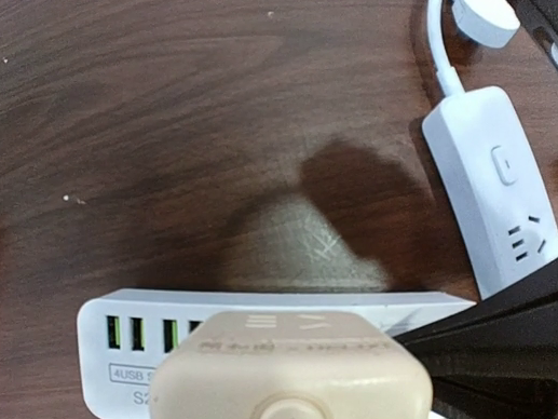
distance camera point column 2, row 45
(in centimetres) Leave out the unit.
=> 17.4
Camera distance of point column 475, row 95 in centimetres? Leave out the unit.
=> 14.8
How much more distant than point column 214, row 336 is point column 417, row 90 in centimetres? Leave out the unit.
=> 10.1
Estimate how far from the lens point column 377, row 112 is. (in centimetres) Leave out the unit.
=> 17.4
Now find how far point column 549, row 146 is from point column 377, row 112. (in centimetres) Leave out the unit.
=> 11.5
Give me the range from the camera to point column 330, row 124. (in centimetres) Leave out the unit.
=> 17.2
How far from point column 330, row 124 is point column 417, row 90 in centimetres? Leave out the unit.
=> 5.3
